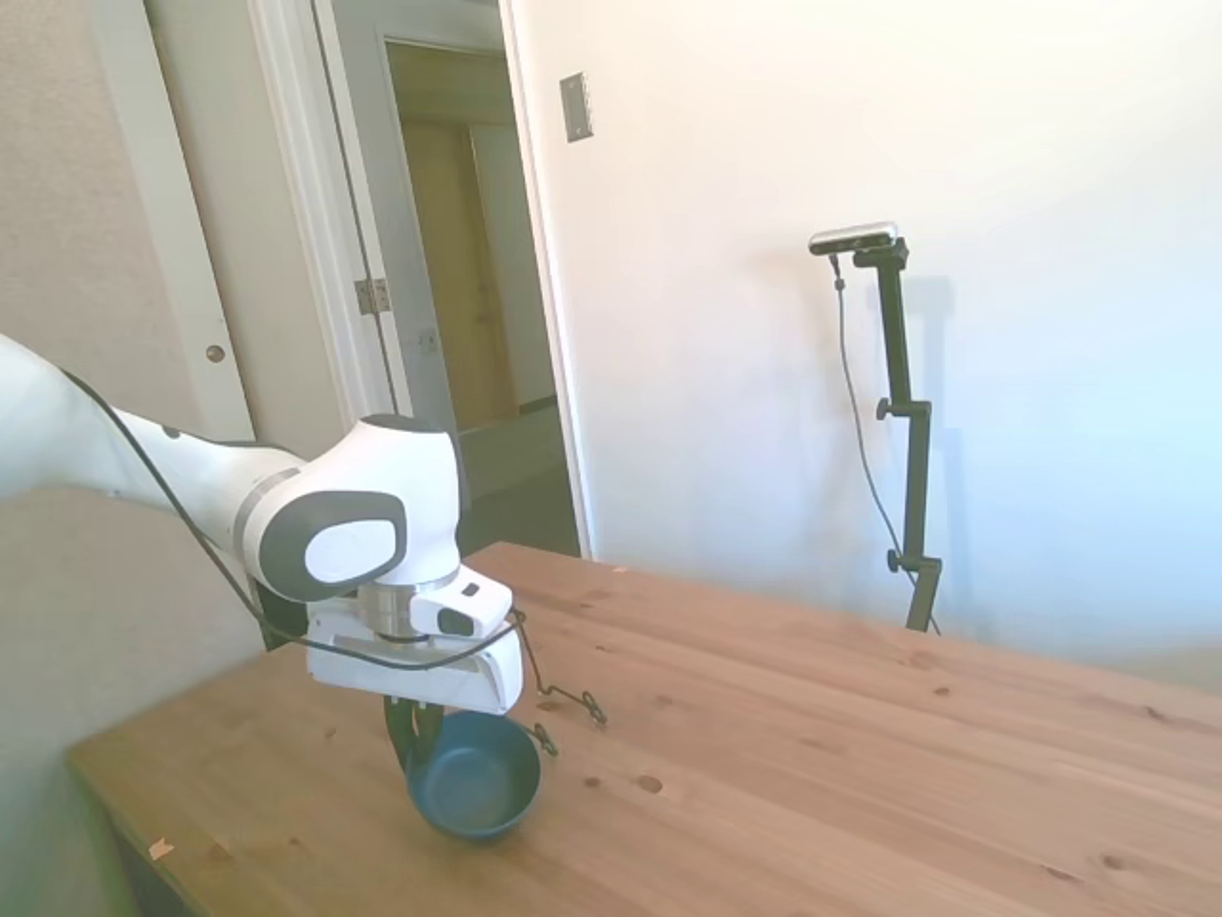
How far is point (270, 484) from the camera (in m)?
0.56
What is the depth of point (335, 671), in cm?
68.2
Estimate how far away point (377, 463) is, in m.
0.57
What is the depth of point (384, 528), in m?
0.56
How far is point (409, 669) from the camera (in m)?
0.66
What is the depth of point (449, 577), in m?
0.64
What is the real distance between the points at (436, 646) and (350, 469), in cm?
18.1
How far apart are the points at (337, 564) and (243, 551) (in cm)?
6.8
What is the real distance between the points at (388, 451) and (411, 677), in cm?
21.5
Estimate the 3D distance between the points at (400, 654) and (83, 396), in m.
0.32
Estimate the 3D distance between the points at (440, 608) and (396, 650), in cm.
8.0
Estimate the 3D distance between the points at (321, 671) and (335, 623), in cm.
5.4
